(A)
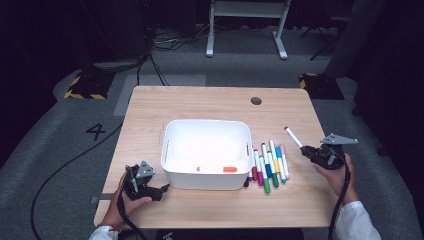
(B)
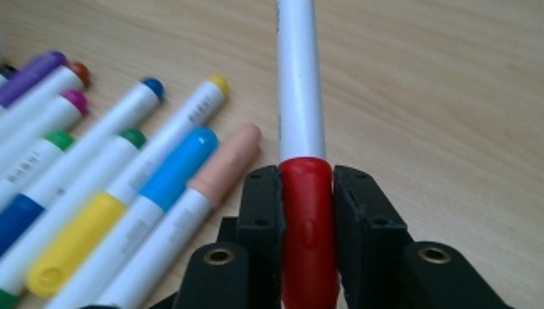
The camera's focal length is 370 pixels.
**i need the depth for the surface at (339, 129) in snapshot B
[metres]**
Measured from the camera, the surface at (339, 129) in snapshot B is 0.204 m away.

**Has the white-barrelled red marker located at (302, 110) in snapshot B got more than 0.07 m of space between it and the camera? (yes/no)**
Yes.

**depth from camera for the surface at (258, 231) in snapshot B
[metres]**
The depth of the surface at (258, 231) in snapshot B is 0.072 m.

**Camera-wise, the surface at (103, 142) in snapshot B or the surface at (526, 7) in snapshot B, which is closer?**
Between the surface at (103, 142) in snapshot B and the surface at (526, 7) in snapshot B, the one more in the foreground is the surface at (103, 142) in snapshot B.

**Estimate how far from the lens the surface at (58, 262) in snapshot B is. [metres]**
The distance from the camera to the surface at (58, 262) in snapshot B is 0.147 m.

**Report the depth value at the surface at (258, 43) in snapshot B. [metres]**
The distance from the camera to the surface at (258, 43) in snapshot B comes out to 0.246 m.

